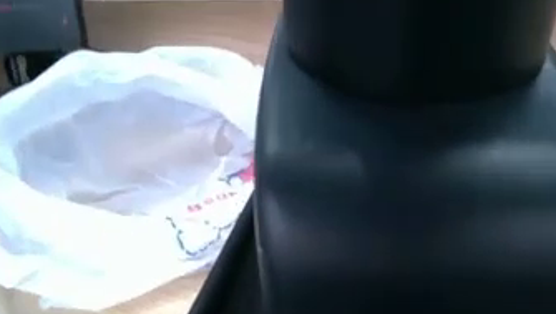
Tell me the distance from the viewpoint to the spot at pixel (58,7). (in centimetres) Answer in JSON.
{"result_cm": 80.8}

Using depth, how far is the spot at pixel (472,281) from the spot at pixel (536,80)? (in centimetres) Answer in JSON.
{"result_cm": 2.5}

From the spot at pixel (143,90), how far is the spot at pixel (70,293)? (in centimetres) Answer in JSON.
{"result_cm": 25.4}

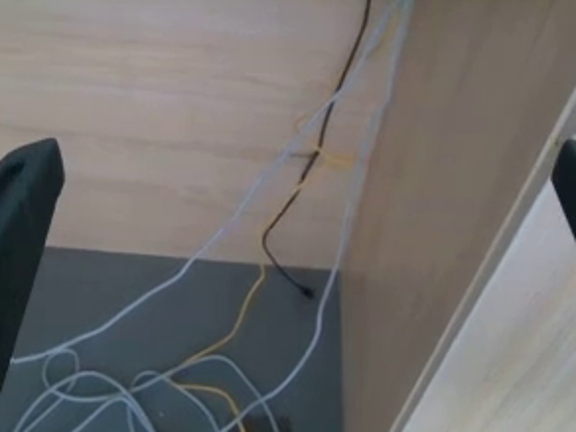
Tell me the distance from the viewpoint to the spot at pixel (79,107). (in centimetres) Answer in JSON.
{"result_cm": 104.6}

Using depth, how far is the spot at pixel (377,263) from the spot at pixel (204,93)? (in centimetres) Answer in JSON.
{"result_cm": 37.5}

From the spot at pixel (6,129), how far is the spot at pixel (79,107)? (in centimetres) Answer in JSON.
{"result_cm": 14.9}

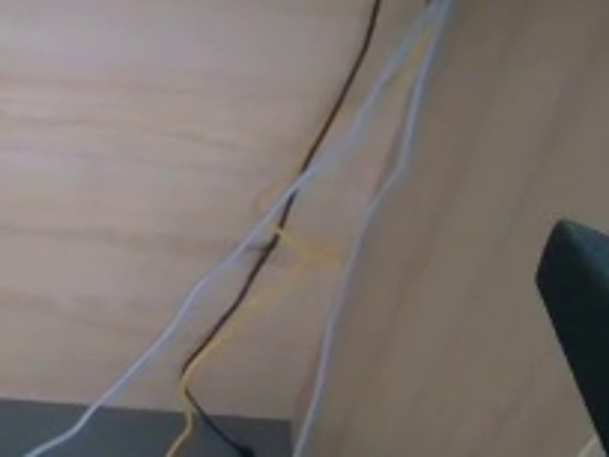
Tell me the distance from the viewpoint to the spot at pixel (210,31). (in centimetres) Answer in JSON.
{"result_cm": 94.2}

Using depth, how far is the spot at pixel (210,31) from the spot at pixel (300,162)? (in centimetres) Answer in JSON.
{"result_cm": 18.1}

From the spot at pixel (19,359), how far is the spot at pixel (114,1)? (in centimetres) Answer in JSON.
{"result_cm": 51.7}

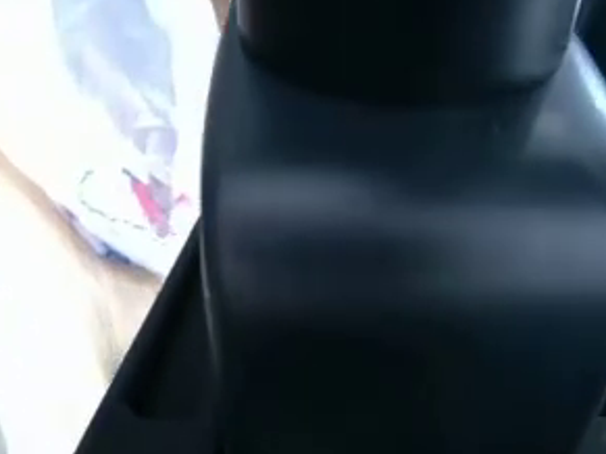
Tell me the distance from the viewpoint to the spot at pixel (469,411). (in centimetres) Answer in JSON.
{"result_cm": 6.3}

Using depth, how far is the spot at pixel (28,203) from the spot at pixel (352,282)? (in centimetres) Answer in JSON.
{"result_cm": 41.9}

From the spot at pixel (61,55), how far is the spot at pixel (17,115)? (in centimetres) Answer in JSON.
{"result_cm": 6.4}

